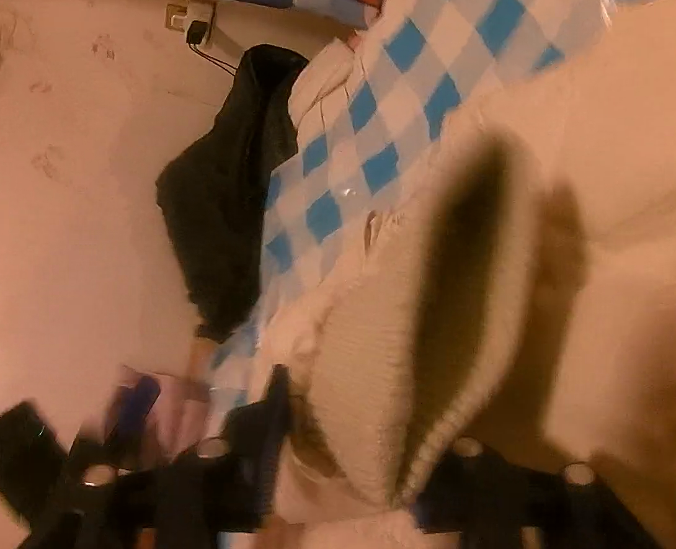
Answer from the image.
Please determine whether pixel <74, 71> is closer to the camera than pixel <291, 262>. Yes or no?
no

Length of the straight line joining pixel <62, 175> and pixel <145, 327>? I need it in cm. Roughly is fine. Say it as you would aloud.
fifty-three centimetres

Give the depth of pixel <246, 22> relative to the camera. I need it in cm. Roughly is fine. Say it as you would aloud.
eighty-three centimetres

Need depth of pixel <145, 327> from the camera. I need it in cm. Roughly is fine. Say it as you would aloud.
eighty-two centimetres

